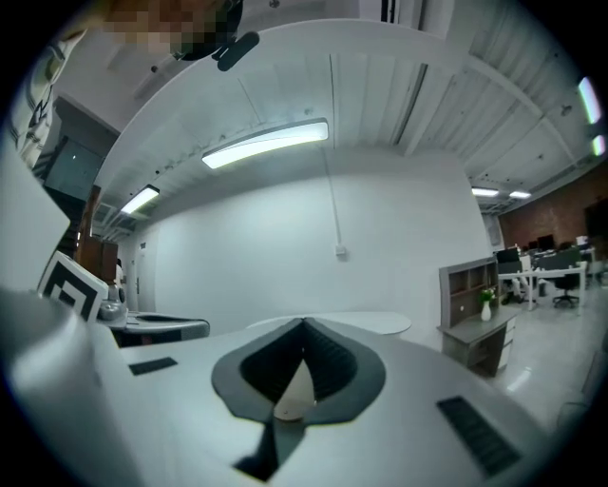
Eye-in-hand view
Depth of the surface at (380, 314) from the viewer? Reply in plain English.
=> Maybe 1.01 metres.
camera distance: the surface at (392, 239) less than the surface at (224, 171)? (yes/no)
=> Yes.
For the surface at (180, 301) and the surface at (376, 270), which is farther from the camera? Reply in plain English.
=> The surface at (180, 301).
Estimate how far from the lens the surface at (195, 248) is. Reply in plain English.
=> The depth is 1.62 metres.
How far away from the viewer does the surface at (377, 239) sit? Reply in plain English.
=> The camera is 1.27 metres from the surface at (377, 239).
